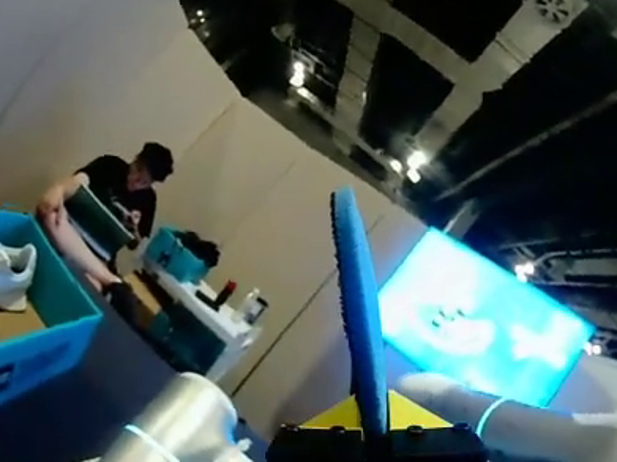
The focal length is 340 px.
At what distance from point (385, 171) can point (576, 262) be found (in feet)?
13.50

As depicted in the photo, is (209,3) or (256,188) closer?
(256,188)

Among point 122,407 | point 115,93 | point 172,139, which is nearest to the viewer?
point 122,407

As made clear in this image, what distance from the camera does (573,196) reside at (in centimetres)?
376.9

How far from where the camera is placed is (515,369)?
3.806ft

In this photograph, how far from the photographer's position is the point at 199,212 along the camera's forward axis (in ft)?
7.63

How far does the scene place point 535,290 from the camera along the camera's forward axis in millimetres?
1272

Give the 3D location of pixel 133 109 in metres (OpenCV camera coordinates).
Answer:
(-1.255, -0.853, 2.000)

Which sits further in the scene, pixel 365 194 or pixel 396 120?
pixel 396 120

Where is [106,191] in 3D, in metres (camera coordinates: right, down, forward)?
(-1.023, -0.217, 1.448)

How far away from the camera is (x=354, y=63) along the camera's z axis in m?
5.12

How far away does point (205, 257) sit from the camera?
1.80 meters

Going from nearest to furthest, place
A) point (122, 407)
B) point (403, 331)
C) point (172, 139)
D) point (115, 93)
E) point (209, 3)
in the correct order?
point (122, 407), point (403, 331), point (115, 93), point (172, 139), point (209, 3)

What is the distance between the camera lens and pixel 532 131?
3.68 m

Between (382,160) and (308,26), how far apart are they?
301.3 cm

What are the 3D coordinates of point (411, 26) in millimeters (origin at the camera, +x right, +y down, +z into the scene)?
(1230, -2870, 3824)

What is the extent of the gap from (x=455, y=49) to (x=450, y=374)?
13.267 feet

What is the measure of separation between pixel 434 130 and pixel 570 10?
3031 mm

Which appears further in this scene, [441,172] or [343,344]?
[441,172]

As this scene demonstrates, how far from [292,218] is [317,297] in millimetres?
556

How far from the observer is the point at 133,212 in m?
1.54

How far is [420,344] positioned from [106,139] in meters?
2.34

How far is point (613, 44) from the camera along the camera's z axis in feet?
6.63
